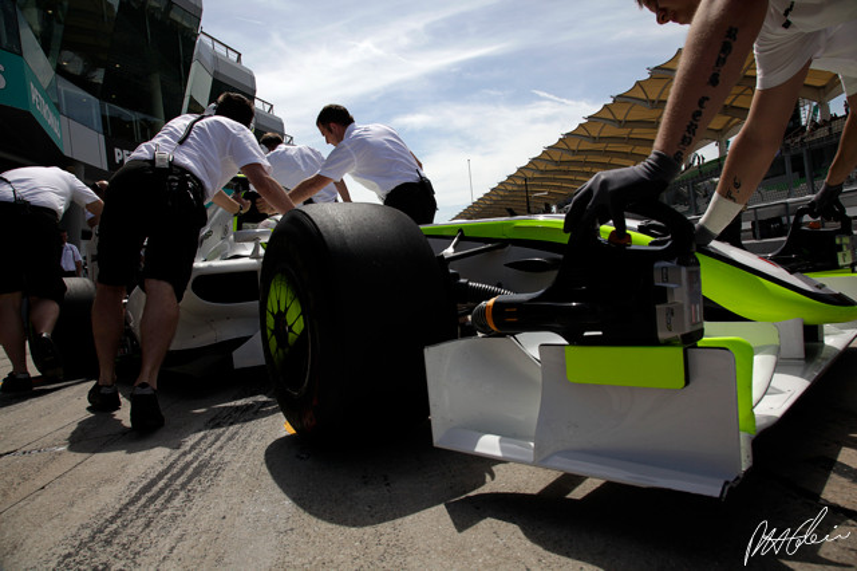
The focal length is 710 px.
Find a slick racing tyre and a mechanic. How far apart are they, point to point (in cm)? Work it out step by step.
Slick racing tyre: pixel (351, 316), depth ≈ 198.9 cm
Mechanic: pixel (169, 235), depth ≈ 303.2 cm
Offset in the image plane ≈ 93.4 cm
Depth offset = 303.2 - 198.9 = 104.3 cm
Total distance = sqrt(offset in the image plane^2 + depth offset^2) = sqrt(93.4^2 + 104.3^2) = 140.0 cm
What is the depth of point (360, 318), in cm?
199.8
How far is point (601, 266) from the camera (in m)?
1.744
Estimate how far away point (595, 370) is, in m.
1.695
